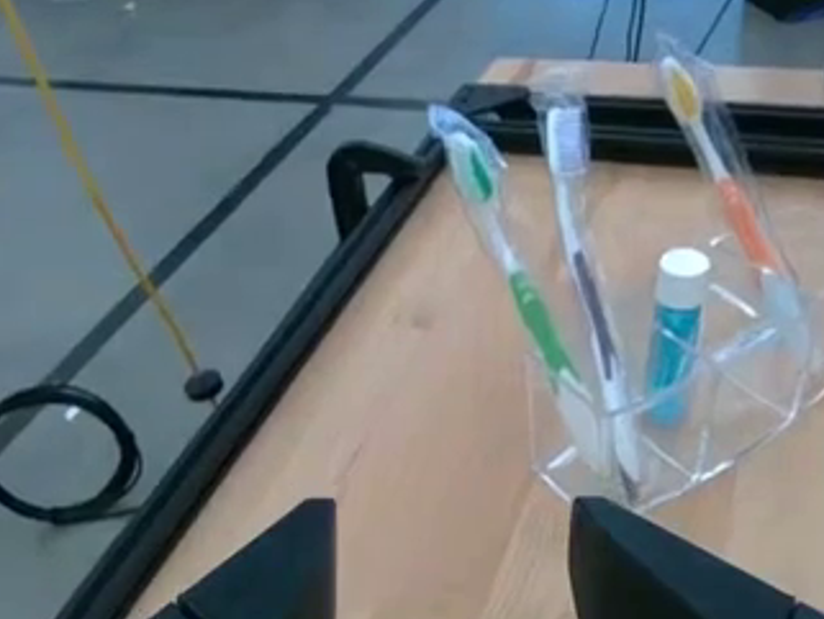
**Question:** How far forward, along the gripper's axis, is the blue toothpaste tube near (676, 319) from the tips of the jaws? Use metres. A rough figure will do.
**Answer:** 0.28 metres

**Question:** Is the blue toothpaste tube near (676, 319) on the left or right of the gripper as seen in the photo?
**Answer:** right

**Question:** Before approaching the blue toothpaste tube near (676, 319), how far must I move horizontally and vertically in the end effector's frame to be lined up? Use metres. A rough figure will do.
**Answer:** right by 0.13 metres and down by 0.05 metres

